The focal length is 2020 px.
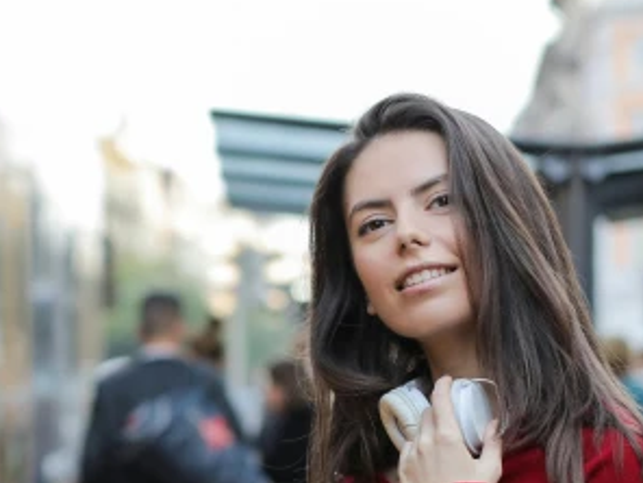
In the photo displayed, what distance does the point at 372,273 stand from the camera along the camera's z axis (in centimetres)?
229

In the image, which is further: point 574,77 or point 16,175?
point 574,77

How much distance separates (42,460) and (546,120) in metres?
25.3

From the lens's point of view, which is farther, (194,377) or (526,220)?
(194,377)

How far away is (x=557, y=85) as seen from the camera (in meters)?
46.3

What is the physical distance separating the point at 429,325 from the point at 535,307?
0.39 ft

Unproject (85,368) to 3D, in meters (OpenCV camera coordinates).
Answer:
(-1.50, 0.81, 12.79)

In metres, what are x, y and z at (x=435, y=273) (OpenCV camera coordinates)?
(0.12, 0.04, 2.24)

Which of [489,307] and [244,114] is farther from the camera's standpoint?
[244,114]

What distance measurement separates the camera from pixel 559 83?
48.4m

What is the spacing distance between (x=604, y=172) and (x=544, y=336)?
5.92 metres

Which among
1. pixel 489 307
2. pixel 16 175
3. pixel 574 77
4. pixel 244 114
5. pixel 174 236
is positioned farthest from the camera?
pixel 574 77

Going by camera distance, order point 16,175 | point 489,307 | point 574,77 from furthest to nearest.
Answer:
point 574,77
point 16,175
point 489,307

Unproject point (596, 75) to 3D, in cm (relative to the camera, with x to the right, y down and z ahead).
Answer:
(919, -555, 6932)

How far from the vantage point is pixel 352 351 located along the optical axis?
2.50 metres

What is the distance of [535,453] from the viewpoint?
6.99ft

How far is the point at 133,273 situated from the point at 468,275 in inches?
706

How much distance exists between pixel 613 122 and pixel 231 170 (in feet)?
205

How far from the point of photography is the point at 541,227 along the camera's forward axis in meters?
2.29

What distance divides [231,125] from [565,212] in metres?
1.49

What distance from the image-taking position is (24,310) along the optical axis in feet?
31.6

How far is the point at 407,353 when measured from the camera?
8.21 feet

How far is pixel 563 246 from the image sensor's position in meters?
2.32
